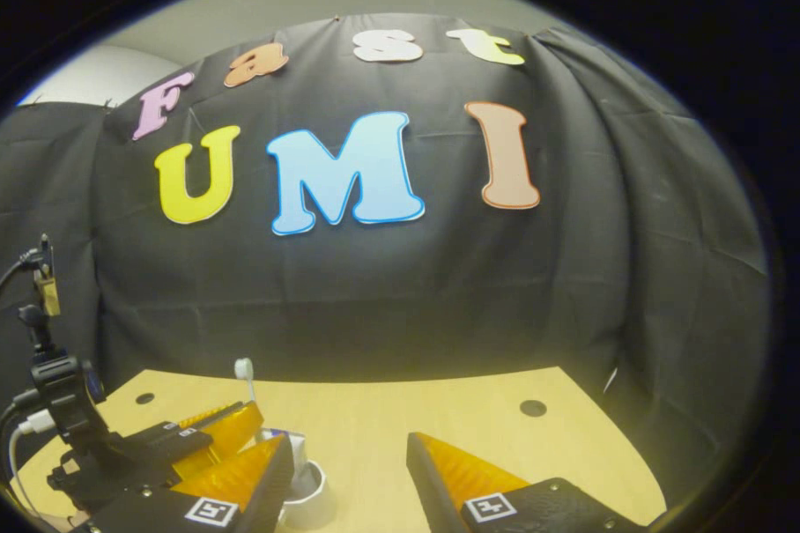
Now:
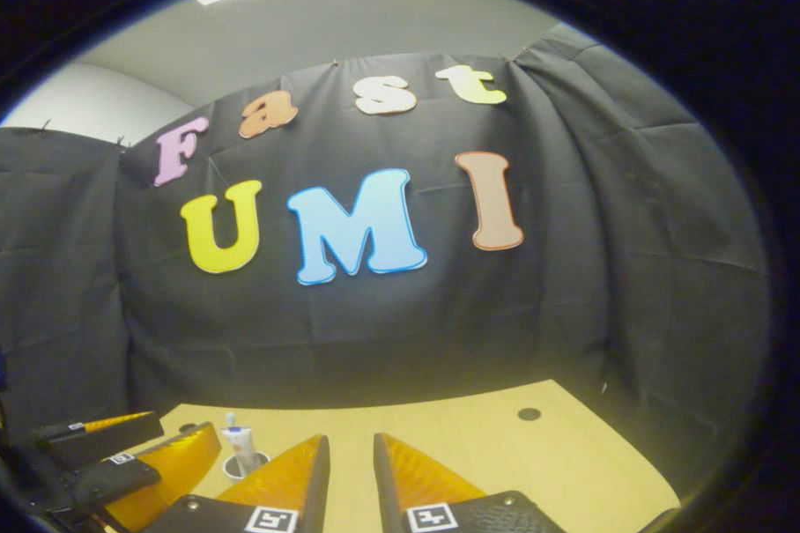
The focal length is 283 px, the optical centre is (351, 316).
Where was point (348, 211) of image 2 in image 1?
[334, 154]
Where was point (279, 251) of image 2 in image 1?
[254, 199]
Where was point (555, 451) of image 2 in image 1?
[563, 457]
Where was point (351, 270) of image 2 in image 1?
[334, 218]
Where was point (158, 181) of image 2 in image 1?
[136, 135]
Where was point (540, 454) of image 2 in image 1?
[545, 460]
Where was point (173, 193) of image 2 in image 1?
[149, 145]
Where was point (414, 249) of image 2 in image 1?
[410, 198]
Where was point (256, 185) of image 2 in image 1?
[235, 130]
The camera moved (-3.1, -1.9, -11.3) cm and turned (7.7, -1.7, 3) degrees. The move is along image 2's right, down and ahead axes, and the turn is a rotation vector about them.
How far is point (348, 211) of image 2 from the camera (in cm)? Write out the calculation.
In image 1: (334, 154)
Lens distortion: too large to triangulate
Depth by eye ≈ 70.8 cm
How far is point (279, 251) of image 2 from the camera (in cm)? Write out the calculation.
In image 1: (254, 199)
Lens distortion: too large to triangulate
Depth by eye ≈ 77.3 cm
